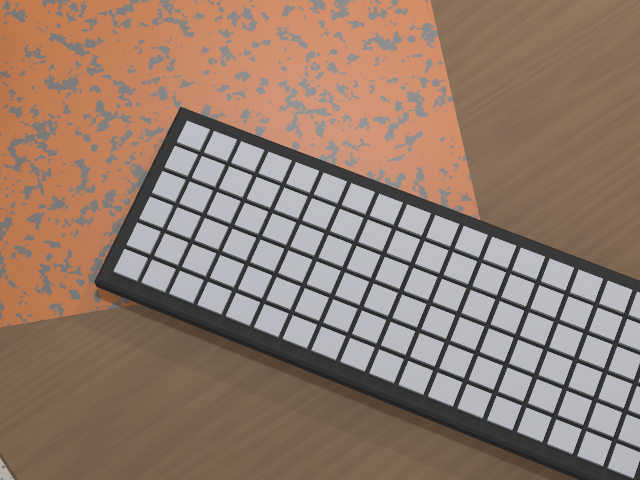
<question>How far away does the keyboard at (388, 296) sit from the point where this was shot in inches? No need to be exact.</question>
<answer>38 inches</answer>
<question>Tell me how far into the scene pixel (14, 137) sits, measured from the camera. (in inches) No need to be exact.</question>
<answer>40 inches</answer>
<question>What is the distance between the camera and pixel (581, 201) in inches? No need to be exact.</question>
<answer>40 inches</answer>
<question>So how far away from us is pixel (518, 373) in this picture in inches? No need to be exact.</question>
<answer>37 inches</answer>
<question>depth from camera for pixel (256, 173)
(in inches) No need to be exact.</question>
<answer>39 inches</answer>
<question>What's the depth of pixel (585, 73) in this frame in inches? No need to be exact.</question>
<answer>41 inches</answer>
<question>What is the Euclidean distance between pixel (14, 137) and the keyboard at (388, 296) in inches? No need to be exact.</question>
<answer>11 inches</answer>
